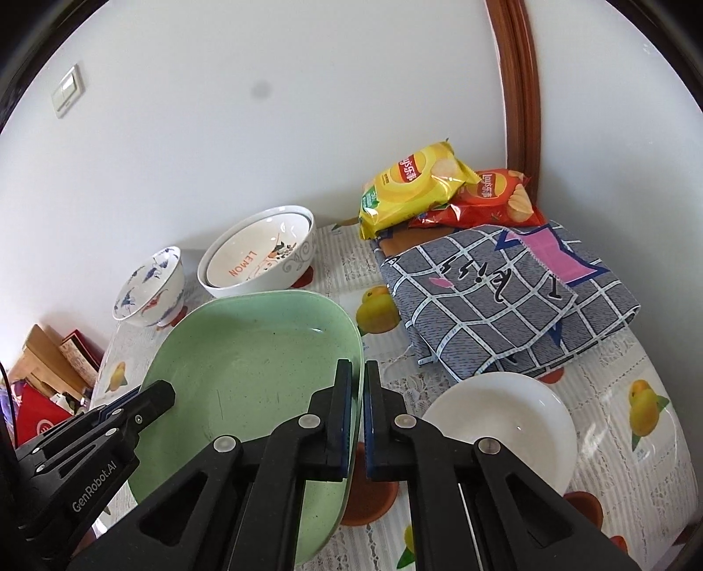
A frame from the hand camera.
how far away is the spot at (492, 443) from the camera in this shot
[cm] About 6.4 centimetres.
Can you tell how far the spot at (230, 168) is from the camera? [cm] About 39.1 centimetres.
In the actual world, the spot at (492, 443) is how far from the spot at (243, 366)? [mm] About 144 millimetres.
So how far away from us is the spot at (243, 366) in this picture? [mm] About 156 millimetres.
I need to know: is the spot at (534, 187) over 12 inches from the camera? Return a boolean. True
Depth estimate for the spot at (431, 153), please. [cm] About 33.2 centimetres.
